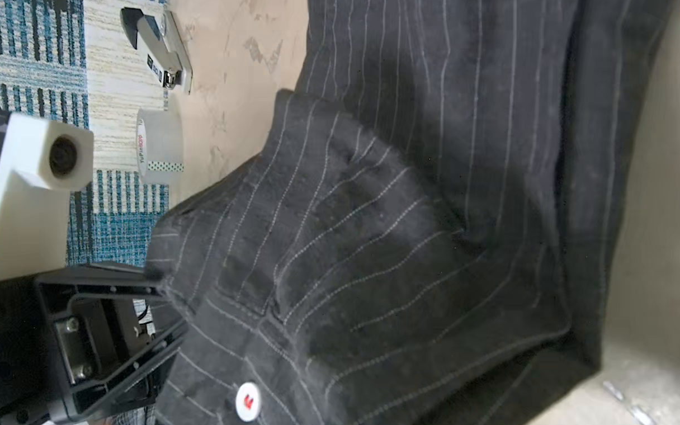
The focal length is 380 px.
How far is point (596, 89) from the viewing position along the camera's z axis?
0.374 ft

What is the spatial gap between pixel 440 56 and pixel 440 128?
0.082ft

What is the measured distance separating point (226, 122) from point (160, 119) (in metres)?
0.19

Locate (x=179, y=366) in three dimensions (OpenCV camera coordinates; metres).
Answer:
(-0.070, 0.063, 0.161)

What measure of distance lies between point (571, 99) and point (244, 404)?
143mm

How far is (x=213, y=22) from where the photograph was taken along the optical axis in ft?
1.32

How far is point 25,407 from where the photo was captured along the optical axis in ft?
0.53

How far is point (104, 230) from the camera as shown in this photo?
0.65 metres

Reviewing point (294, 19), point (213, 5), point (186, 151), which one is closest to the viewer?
point (294, 19)

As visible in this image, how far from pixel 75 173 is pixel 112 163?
49.8 cm

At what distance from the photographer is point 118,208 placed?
65.5cm

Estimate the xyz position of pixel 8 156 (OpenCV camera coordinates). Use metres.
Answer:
(-0.159, -0.025, 0.181)

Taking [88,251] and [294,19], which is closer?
[294,19]

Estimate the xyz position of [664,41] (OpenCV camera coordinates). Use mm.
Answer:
(89, -43, 107)

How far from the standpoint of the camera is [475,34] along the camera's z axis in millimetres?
135

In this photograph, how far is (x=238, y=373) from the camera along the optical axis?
0.465 feet

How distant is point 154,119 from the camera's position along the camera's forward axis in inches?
20.53

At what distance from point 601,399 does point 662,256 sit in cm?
4.7

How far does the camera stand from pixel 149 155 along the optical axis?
1.663 ft

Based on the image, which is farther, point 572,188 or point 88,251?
point 88,251

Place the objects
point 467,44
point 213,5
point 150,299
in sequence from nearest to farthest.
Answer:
point 467,44 < point 150,299 < point 213,5

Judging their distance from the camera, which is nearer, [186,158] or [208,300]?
[208,300]

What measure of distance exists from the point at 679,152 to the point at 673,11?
3.5 centimetres
